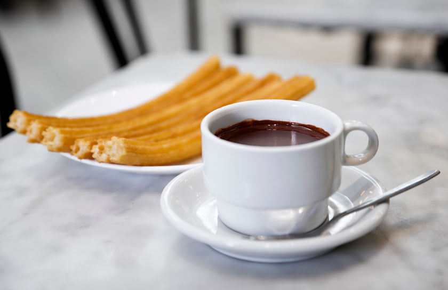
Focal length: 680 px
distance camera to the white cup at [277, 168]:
39.8 cm
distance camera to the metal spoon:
43.1 cm
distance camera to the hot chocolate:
45.2 cm
